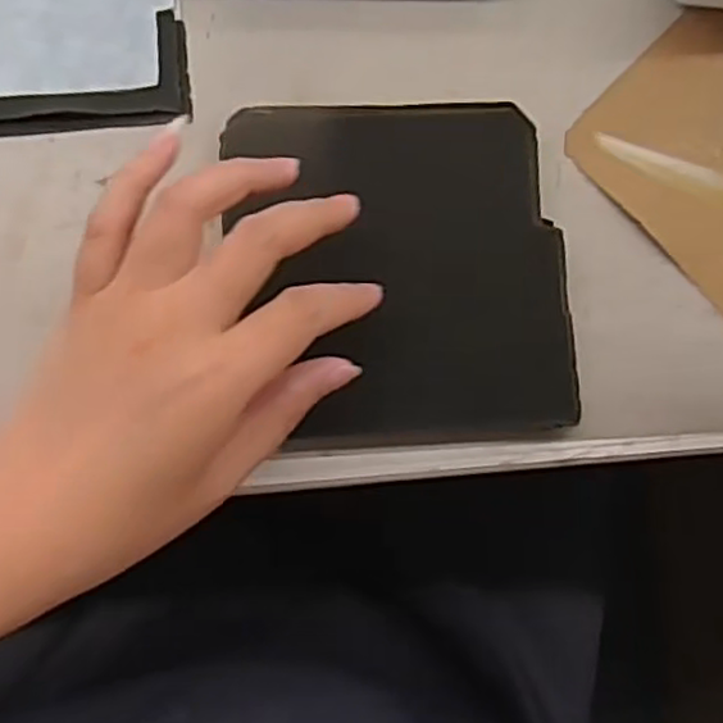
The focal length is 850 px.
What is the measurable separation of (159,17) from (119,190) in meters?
0.108

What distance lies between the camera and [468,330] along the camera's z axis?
0.355 metres

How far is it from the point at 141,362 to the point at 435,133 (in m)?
0.162

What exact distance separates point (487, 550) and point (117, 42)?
34.8cm

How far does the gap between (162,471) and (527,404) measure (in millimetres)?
157

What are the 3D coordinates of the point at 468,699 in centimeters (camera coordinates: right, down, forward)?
(5.9, 18.4, 50.3)

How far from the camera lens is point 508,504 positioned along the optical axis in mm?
517

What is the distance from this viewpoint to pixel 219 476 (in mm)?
284

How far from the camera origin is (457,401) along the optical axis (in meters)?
0.355

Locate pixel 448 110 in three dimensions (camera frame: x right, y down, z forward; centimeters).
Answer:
(3.6, -10.6, 34.5)

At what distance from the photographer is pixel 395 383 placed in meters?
0.356

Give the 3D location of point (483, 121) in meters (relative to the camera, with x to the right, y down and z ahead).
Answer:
(0.051, -0.101, 0.344)

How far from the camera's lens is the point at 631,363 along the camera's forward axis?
36.2cm

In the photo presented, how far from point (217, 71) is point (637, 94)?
0.597ft

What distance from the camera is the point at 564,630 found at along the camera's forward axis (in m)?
0.536

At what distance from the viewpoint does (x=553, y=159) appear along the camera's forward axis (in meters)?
0.353

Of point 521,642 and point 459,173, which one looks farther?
point 521,642

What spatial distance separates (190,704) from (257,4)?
0.279 meters

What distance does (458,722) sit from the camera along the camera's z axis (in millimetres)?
499

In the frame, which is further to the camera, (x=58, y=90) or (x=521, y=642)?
(x=521, y=642)

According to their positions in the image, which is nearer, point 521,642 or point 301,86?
point 301,86
